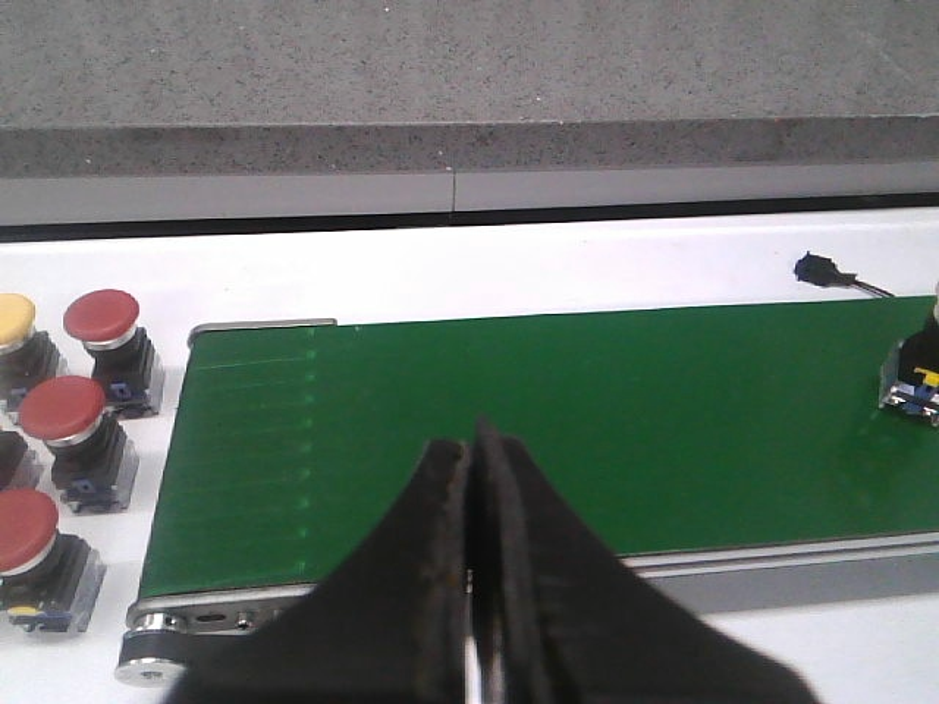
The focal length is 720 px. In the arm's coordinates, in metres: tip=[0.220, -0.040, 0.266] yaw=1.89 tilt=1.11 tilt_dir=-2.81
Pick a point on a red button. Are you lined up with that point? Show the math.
Red button: pixel (106, 314)
Going straight down, the gripper lands: below the picture
Gap right in the picture ≈ -0.197 m
Gap up in the picture ≈ 0.219 m
Picture right, in the arm's axes = (cos(yaw), sin(yaw)) = (cos(1.89), sin(1.89)) = (-0.314, 0.949)
Picture up, in the arm's axes = (-sin(yaw), cos(yaw)) = (-0.949, -0.314)
Move = gap right × picture right + gap up × picture up = -0.197 × (-0.314, 0.949) + 0.219 × (-0.949, -0.314) = (-0.146, -0.256) m
Target = tip + move = (0.220, -0.040) + (-0.146, -0.256) = (0.074, -0.296) m
Length of the move = √((-0.146)² + (-0.256)²) = 0.295 m
Lined up (within 0.02 m)? 0.295 ≥ 0.02, so no
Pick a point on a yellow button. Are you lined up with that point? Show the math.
Yellow button: pixel (18, 311)
Going straight down, the gripper lands: below the picture
Gap right in the picture ≈ -0.244 m
Gap up in the picture ≈ 0.219 m
Picture right, in the arm's axes = (cos(yaw), sin(yaw)) = (cos(1.89), sin(1.89)) = (-0.314, 0.949)
Picture up, in the arm's axes = (-sin(yaw), cos(yaw)) = (-0.949, -0.314)
Move = gap right × picture right + gap up × picture up = -0.244 × (-0.314, 0.949) + 0.219 × (-0.949, -0.314) = (-0.131, -0.300) m
Target = tip + move = (0.220, -0.040) + (-0.131, -0.300) = (0.089, -0.340) m
Length of the move = √((-0.131)² + (-0.300)²) = 0.327 m
Lined up (within 0.02 m)? 0.327 ≥ 0.02, so no
